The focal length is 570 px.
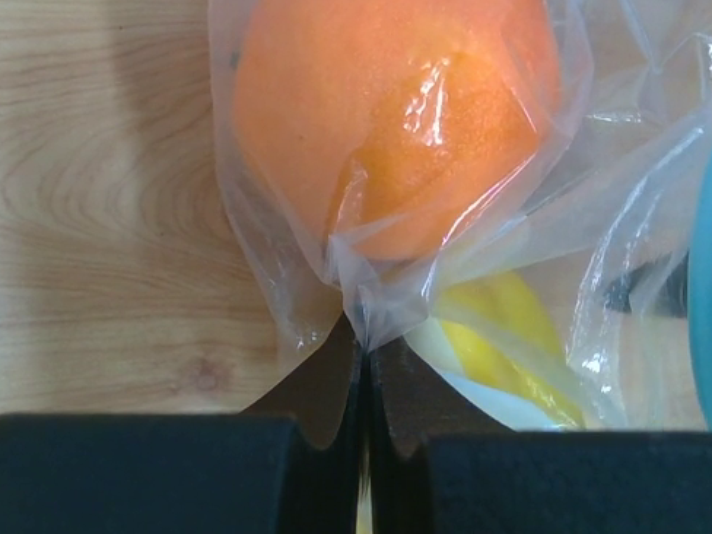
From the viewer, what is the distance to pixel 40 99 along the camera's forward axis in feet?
0.430

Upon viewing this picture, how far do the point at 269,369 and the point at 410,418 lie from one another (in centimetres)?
10.0

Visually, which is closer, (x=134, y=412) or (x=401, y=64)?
(x=401, y=64)

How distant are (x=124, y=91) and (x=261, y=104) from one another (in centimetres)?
3.5

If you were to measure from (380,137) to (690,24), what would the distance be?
8.41 inches

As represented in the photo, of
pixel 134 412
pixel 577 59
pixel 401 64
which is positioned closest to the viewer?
pixel 401 64

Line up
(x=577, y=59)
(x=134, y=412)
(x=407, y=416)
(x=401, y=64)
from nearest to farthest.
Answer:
(x=407, y=416)
(x=401, y=64)
(x=134, y=412)
(x=577, y=59)

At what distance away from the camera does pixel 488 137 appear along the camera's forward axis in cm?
14.2

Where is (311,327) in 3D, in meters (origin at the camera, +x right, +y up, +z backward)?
(-0.013, -0.018, -0.172)

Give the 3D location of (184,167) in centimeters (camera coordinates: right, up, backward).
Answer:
(-4.5, 2.6, -15.0)

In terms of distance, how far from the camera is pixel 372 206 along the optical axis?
139 mm

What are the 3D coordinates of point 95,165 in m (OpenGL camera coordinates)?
(-0.064, 0.025, -0.139)

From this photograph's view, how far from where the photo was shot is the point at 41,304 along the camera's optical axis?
0.139 m

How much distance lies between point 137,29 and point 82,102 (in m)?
0.023

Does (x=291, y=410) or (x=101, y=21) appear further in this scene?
(x=101, y=21)

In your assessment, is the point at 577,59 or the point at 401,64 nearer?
the point at 401,64

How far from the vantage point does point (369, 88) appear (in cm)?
13.2

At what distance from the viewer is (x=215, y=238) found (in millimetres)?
157

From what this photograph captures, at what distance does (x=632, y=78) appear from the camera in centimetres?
24.5

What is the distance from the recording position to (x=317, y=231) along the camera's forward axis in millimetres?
145

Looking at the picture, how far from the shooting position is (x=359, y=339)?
0.117 m

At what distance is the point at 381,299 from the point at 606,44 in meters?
0.174
